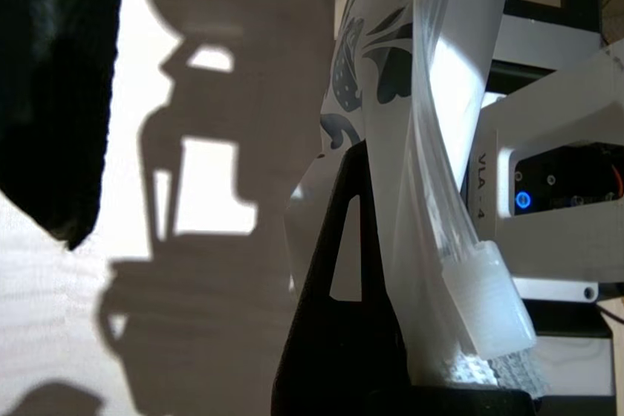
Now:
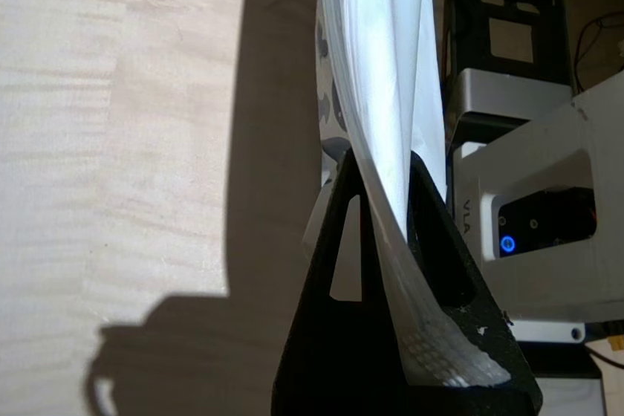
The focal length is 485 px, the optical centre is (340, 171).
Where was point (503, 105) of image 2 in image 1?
[526, 54]
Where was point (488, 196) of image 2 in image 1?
[506, 150]
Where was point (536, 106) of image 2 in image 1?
[562, 55]
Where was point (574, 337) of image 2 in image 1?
[586, 297]
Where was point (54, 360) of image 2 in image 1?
[47, 317]
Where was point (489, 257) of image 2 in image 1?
[504, 214]
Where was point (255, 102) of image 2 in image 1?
[259, 43]
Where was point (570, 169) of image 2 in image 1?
[600, 124]
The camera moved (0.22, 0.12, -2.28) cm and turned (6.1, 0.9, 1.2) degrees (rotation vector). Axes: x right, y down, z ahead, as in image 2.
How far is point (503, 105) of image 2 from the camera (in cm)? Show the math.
Same point in image 1: (526, 54)
Lens distortion: small
Without the rotation = (526, 54) rotated by (-6.1, -0.9, -1.2) degrees = (512, 104)
Disparity in x = 512 - 503 = 9 px, too small to triangulate
Estimated depth ≈ 53.1 cm
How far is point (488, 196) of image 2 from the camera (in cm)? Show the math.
Same point in image 1: (506, 150)
Lens distortion: small
Without the rotation = (506, 150) rotated by (-6.1, -0.9, -1.2) degrees = (498, 198)
Disparity in x = 498 - 488 = 10 px
Pixels from centre = 498 - 340 = 158 px
Depth = (focal length * move right - pixels from centre * move ahead) / disparity = (485 * 0.22 - 158 * (-2.28)) / 10 = (106.7 - (-360.24)) / 10 = 466.94 / 10 = 46.7 cm
